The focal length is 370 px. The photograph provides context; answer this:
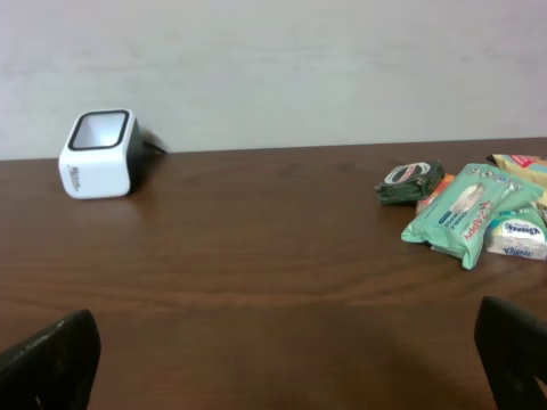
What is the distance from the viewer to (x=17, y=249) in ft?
1.357

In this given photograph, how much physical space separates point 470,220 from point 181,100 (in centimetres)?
43.3

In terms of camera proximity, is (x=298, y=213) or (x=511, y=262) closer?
(x=511, y=262)

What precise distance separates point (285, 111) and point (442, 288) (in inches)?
13.93

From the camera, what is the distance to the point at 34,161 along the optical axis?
2.055 ft

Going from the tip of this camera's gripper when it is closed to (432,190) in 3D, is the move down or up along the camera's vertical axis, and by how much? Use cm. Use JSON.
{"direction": "up", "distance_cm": 5.1}

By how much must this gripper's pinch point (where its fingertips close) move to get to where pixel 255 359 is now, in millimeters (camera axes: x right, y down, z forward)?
(-15, 82, 184)

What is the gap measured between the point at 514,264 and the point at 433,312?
113 millimetres

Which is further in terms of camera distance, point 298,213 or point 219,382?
point 298,213

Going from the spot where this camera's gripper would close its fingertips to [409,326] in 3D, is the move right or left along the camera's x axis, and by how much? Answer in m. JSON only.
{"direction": "right", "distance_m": 0.109}

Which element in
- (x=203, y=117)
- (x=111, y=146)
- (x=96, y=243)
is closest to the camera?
(x=96, y=243)

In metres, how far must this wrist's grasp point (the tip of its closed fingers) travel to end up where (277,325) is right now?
0.220

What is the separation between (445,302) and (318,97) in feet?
1.166

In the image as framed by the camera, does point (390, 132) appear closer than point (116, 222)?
No

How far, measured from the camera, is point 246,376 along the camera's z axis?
268 millimetres

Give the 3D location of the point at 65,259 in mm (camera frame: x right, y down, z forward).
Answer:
(-221, 58, 395)

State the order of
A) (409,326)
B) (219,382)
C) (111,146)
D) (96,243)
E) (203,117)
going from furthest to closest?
1. (203,117)
2. (111,146)
3. (96,243)
4. (409,326)
5. (219,382)

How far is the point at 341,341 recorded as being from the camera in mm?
289

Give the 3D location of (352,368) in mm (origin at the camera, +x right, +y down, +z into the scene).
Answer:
(58, 119, 268)

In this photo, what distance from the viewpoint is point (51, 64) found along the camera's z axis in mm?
548

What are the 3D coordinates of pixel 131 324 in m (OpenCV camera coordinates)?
(-0.120, 0.101, 0.315)

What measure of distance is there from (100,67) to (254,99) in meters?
0.232

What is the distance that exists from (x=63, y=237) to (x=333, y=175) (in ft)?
1.148

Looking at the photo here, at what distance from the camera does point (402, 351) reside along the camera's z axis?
0.912ft

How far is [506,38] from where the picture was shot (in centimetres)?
50.8

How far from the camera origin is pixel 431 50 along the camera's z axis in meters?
0.519

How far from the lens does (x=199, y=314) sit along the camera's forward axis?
1.049 feet
